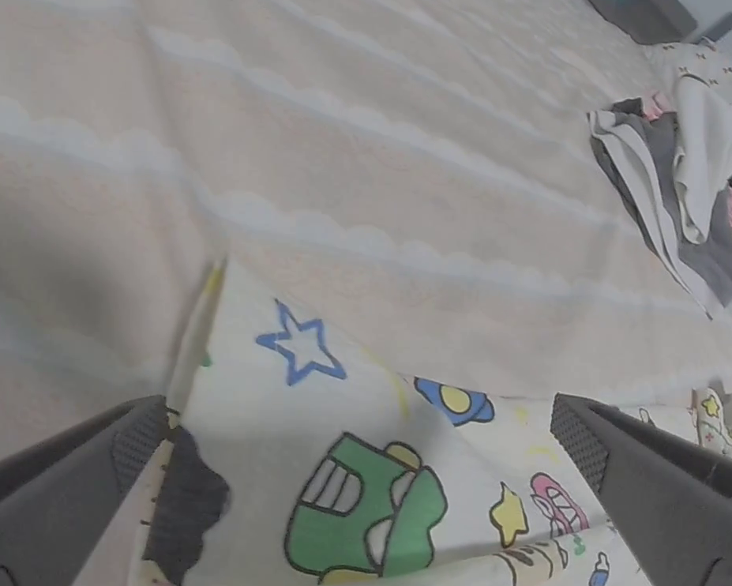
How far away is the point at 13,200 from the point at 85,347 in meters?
0.056

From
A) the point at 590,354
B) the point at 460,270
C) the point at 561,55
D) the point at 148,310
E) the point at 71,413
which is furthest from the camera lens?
the point at 561,55

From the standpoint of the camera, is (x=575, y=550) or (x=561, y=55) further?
(x=561, y=55)

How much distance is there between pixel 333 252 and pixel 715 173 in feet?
1.621

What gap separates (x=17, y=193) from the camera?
0.355 feet

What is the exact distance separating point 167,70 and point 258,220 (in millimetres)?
83

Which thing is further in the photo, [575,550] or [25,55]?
[575,550]

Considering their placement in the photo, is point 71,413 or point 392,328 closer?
point 71,413

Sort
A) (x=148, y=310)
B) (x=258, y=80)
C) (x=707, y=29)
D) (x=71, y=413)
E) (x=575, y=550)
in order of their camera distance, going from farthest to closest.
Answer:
(x=707, y=29), (x=258, y=80), (x=575, y=550), (x=148, y=310), (x=71, y=413)

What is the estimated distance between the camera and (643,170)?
14.88 inches

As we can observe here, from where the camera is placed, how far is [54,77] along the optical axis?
12.3cm

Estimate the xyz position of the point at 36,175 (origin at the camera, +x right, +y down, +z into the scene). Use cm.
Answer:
(-11.4, -3.5, 11.3)

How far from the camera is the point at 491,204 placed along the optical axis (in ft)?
0.819

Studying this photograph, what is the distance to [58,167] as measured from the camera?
0.389ft

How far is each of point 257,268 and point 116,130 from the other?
7.7 centimetres

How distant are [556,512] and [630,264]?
10.35 inches

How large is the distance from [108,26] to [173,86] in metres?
0.046

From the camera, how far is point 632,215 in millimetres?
396

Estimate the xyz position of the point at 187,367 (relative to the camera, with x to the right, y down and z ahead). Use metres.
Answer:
(-0.053, 0.024, 0.120)

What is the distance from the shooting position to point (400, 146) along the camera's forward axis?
221 millimetres

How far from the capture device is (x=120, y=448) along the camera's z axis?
0.077 metres

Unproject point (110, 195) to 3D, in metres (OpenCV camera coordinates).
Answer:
(-0.091, -0.031, 0.127)

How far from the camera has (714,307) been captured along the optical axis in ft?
1.418
